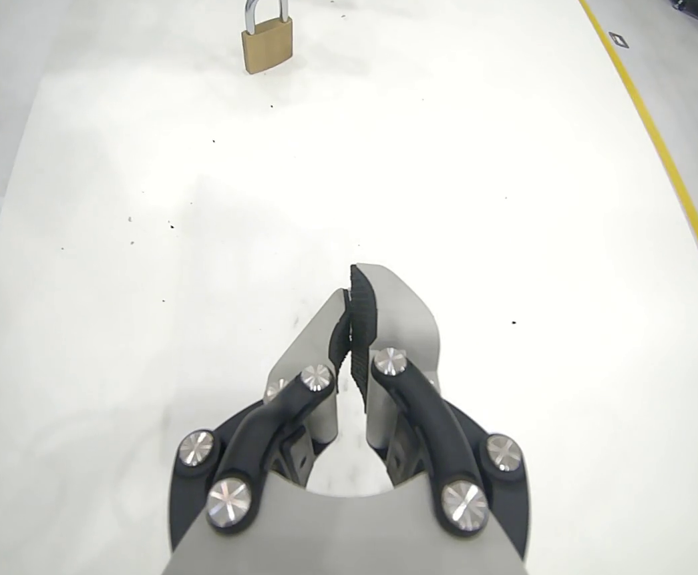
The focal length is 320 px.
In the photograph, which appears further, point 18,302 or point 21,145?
point 21,145

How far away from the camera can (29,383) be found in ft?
0.54

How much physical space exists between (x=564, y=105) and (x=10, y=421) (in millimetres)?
527

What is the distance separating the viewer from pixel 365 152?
0.853ft

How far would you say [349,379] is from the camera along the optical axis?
0.20 meters

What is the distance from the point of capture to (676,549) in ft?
0.67

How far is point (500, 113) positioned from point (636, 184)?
155mm

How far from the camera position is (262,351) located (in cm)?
19.4

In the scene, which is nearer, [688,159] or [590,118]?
[590,118]

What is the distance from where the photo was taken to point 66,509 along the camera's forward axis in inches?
5.90

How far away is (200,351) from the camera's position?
0.19m

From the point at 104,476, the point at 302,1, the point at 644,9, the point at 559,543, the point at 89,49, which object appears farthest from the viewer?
the point at 644,9

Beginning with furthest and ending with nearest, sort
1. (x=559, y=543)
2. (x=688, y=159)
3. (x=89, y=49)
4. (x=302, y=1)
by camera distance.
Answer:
(x=688, y=159), (x=302, y=1), (x=89, y=49), (x=559, y=543)

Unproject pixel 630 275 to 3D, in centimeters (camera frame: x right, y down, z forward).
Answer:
(24.5, -1.1, 27.2)

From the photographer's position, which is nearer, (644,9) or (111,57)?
(111,57)

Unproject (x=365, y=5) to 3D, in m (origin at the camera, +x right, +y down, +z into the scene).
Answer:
(0.020, -0.302, 0.329)

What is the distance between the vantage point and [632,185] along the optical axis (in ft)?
1.02

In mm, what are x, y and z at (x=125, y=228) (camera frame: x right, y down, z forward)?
(-148, -40, 205)

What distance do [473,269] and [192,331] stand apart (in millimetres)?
201

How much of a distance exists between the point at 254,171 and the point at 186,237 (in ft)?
0.23

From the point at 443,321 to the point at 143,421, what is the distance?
7.70 inches

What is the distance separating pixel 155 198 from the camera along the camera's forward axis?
21.5 centimetres

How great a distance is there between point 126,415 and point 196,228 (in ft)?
0.40
